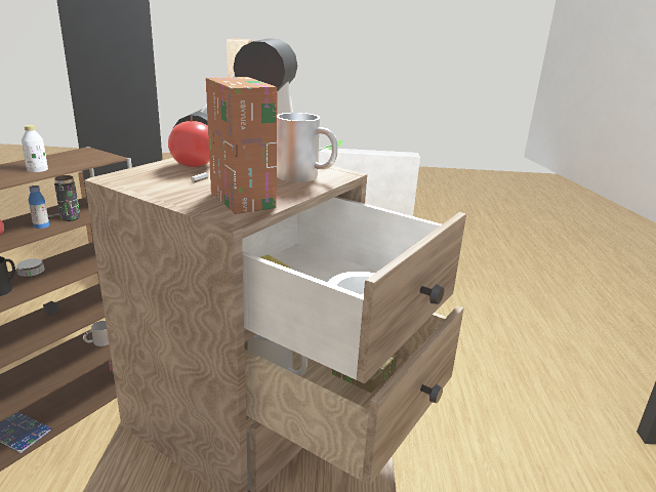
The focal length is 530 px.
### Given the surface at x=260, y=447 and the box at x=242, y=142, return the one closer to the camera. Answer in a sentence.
The box at x=242, y=142 is closer to the camera.

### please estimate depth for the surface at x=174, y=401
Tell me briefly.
Somewhere near 86.2 centimeters.

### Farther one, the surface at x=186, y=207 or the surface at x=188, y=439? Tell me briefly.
Probably the surface at x=188, y=439.

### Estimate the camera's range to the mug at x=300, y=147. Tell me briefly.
Around 82.0 centimeters.

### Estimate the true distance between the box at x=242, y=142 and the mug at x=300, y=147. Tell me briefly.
roughly 16.5 centimeters

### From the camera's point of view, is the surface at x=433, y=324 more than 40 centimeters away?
yep

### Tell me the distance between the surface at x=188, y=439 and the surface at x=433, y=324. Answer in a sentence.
I get 44.9 centimeters.

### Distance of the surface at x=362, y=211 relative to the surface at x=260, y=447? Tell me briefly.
Close to 41.1 centimeters.

